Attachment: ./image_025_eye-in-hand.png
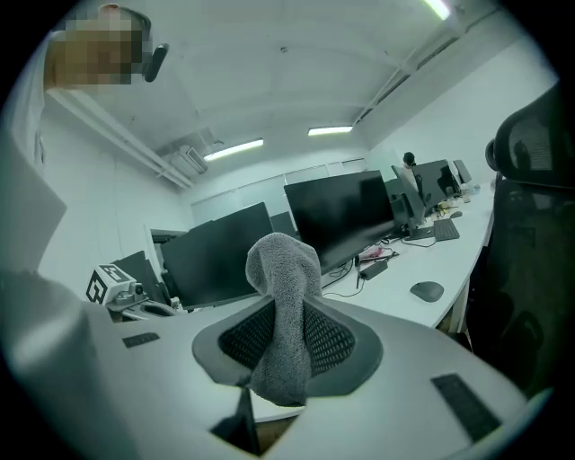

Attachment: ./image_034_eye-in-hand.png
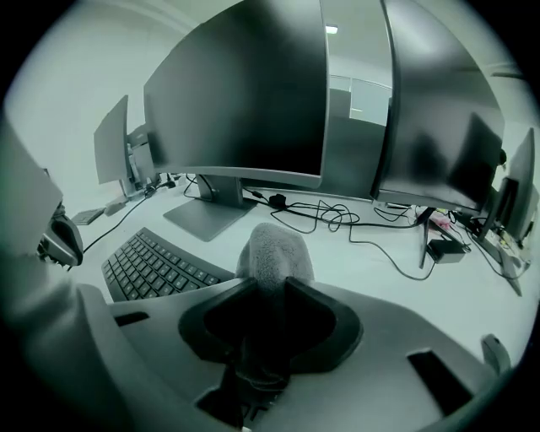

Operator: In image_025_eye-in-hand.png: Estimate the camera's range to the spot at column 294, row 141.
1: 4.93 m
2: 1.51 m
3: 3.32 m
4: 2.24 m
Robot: 3
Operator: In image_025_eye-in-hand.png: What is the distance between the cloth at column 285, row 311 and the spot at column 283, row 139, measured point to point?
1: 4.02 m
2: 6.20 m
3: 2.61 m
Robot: 1
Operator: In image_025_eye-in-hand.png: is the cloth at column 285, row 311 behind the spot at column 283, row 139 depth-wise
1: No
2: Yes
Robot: 1
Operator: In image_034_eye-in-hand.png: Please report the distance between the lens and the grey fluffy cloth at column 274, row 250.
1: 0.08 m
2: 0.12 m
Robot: 2
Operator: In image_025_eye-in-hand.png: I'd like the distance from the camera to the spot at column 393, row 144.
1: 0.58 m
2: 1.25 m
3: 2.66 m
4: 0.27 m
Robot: 3
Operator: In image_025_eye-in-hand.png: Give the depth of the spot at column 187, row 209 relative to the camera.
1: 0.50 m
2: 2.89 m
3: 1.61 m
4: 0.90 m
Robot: 2
